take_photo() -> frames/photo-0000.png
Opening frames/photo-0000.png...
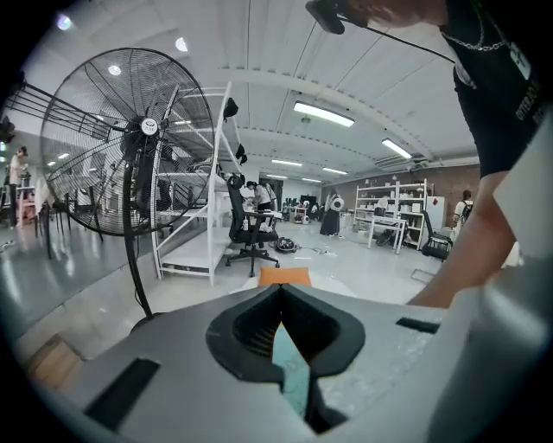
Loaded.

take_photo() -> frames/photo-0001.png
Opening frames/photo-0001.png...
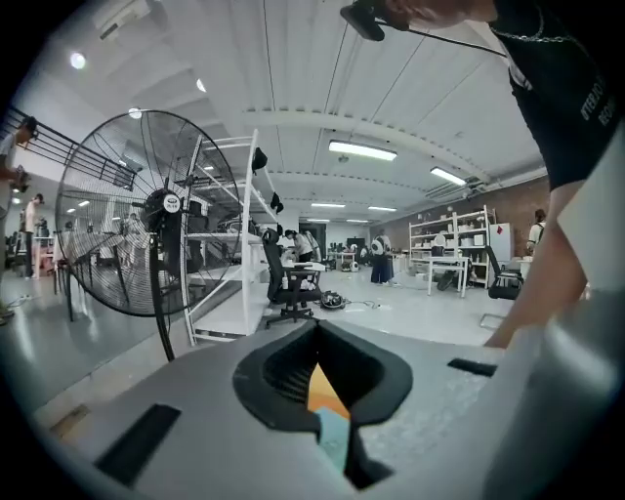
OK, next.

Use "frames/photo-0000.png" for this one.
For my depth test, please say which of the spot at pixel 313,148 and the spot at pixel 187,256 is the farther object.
The spot at pixel 313,148.
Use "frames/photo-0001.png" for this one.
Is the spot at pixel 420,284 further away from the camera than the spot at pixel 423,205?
Nope.
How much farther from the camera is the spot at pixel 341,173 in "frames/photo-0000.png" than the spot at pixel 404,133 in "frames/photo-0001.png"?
3.54 m.
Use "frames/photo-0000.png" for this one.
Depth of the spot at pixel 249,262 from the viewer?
1.79 m.
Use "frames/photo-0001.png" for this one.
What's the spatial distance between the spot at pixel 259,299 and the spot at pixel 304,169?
3.26 m.
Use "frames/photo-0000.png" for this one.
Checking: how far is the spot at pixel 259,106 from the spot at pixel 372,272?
3.86 m.
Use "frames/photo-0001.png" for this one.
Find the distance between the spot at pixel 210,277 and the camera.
1.13 m.
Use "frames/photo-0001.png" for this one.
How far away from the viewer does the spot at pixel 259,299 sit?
2.07 m.
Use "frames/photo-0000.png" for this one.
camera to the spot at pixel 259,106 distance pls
2.37 m.
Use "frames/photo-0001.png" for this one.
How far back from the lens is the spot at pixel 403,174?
3.37 m.
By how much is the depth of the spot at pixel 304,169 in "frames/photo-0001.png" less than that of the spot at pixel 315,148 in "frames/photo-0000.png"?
0.58 m.
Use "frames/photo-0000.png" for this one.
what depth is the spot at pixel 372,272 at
1.60 m.
